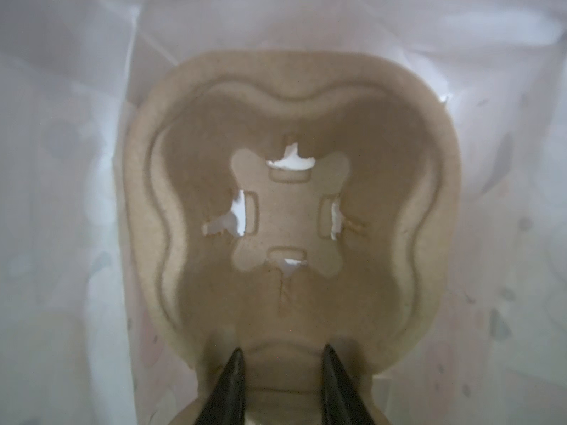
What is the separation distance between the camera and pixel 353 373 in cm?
8.1

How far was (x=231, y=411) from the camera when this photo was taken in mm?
64

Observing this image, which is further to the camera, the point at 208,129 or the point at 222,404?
the point at 208,129

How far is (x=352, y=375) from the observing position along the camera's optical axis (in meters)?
0.081

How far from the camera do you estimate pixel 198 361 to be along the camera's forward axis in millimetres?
82

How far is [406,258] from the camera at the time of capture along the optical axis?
3.11 inches

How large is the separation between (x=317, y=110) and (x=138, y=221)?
0.229ft

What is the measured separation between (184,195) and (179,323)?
0.042 meters

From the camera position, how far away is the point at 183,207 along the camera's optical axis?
8.2cm

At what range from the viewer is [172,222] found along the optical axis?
0.080 meters

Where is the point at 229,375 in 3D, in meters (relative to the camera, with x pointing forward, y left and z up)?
(0.075, 0.017, -0.049)

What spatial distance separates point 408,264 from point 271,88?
7.0 centimetres

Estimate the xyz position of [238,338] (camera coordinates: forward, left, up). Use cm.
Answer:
(9.0, 1.7, -4.6)

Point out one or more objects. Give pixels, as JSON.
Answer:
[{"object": "cup carrier", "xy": [288, 205]}]

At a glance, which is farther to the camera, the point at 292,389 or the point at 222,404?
the point at 292,389

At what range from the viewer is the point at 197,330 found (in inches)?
3.38

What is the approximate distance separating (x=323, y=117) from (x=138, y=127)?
60 millimetres
